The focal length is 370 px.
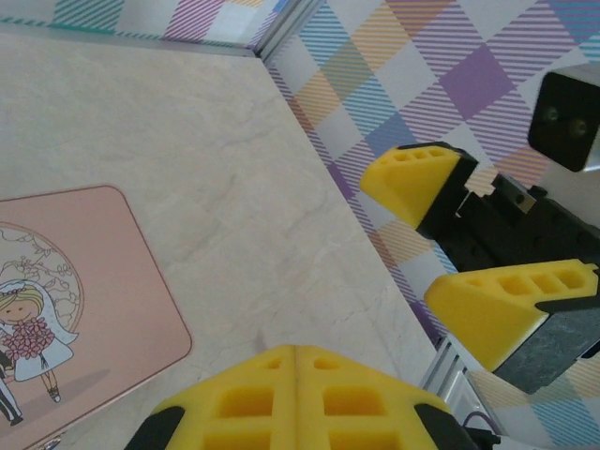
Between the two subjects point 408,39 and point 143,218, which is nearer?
point 143,218

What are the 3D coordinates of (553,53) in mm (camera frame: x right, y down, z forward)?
(384, -255, 539)

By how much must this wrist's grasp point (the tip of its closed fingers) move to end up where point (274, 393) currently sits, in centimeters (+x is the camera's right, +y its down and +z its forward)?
(-0.5, -0.4, -2.5)

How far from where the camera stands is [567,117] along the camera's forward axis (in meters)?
0.17

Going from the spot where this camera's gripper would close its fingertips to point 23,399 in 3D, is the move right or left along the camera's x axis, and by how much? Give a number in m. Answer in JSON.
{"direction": "left", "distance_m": 0.179}

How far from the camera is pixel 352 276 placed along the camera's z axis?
25.78 inches

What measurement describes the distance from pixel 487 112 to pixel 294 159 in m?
0.34

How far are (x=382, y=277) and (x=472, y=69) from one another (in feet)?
1.29

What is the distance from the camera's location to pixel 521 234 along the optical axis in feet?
0.65

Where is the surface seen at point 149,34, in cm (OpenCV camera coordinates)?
(-24.2, -32.0, 60.8)

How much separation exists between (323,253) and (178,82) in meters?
0.37

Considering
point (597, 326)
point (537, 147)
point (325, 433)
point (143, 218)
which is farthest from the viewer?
point (143, 218)

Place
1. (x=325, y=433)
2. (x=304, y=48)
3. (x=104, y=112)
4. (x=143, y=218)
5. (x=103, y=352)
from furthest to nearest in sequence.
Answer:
1. (x=304, y=48)
2. (x=104, y=112)
3. (x=143, y=218)
4. (x=103, y=352)
5. (x=325, y=433)

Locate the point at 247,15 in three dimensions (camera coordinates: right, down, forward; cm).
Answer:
(-9.2, -40.8, 70.7)

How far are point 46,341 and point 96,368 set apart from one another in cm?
4.0

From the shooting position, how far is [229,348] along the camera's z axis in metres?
0.44

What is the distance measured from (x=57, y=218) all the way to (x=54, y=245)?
2.4cm

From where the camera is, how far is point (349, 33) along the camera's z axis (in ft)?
2.34

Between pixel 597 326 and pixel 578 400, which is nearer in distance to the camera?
pixel 597 326

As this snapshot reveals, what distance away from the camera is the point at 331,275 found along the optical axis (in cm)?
62.0

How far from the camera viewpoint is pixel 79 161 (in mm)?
427

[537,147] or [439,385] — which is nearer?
[537,147]

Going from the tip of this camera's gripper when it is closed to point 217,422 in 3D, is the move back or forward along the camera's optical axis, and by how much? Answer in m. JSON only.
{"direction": "back", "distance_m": 0.034}

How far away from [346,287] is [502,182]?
0.43 metres

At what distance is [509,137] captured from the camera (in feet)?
1.98

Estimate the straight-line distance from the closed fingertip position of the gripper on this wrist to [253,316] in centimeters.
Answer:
40.6

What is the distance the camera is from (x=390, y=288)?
2.341 feet
